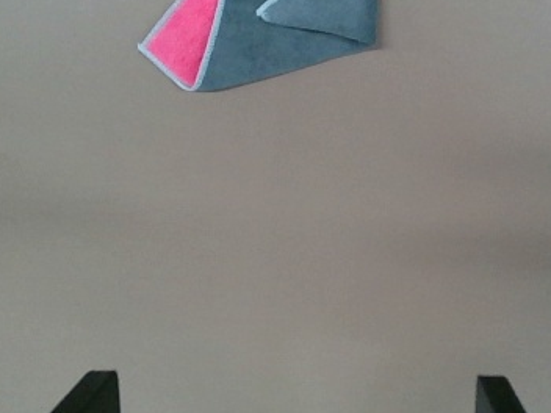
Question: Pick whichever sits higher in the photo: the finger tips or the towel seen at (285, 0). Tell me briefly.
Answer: The towel seen at (285, 0) is higher in the photo.

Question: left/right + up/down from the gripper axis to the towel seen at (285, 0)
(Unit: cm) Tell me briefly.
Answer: You'd move 3.8 cm left and 16.4 cm up.

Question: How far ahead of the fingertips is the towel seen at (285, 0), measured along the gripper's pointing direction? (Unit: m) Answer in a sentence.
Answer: Depth-wise, along the approach, the towel seen at (285, 0) lies in front of the fingers by 0.402 m.

